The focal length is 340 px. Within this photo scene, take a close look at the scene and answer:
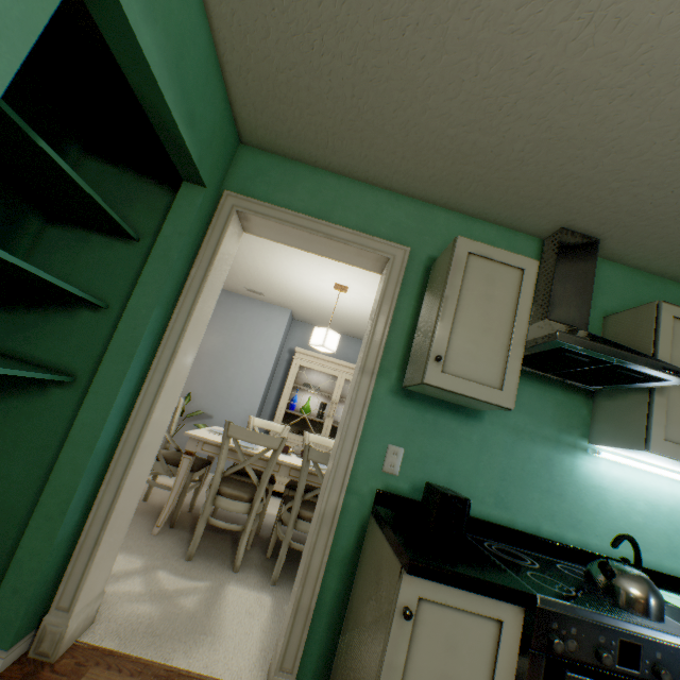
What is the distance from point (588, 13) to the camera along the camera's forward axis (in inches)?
38.3

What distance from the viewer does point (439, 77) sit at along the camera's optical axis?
125 centimetres

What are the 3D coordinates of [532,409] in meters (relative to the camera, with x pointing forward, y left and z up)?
(1.75, -0.99, -0.36)

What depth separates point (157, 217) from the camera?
5.82 feet

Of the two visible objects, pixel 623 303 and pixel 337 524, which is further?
pixel 623 303

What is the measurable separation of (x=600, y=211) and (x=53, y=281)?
7.91 ft

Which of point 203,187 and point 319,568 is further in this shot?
point 203,187

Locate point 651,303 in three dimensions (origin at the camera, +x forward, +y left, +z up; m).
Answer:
(1.61, -1.48, 0.17)

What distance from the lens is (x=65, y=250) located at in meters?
1.70

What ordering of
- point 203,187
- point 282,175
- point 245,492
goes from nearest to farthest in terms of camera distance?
point 203,187 < point 282,175 < point 245,492

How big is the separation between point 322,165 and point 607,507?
90.3 inches

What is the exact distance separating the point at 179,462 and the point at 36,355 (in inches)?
64.0

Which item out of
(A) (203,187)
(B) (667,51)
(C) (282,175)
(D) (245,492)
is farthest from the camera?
(D) (245,492)

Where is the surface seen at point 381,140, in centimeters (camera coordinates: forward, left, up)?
(161, -20, 94)

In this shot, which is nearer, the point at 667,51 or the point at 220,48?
the point at 667,51

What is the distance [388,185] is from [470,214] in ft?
1.61

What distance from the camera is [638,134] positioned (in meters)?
1.25

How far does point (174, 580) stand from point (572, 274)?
2891 mm

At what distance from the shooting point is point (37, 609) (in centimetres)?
135

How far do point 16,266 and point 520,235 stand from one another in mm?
2305

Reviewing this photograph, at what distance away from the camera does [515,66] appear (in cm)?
115

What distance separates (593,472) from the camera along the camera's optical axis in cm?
171

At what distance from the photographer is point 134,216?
176 cm
